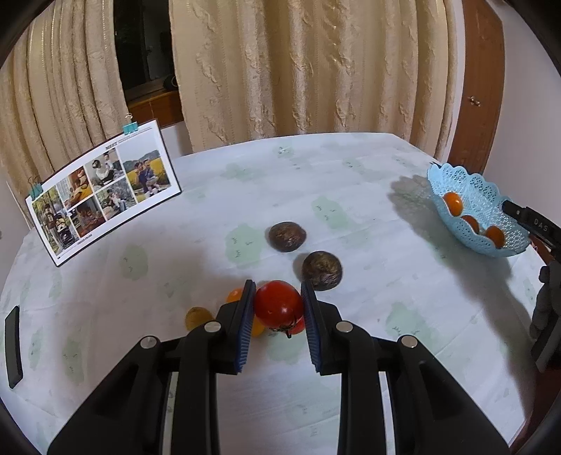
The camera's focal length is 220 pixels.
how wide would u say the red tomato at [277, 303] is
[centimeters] 2.6
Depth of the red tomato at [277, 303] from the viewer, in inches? 4.0
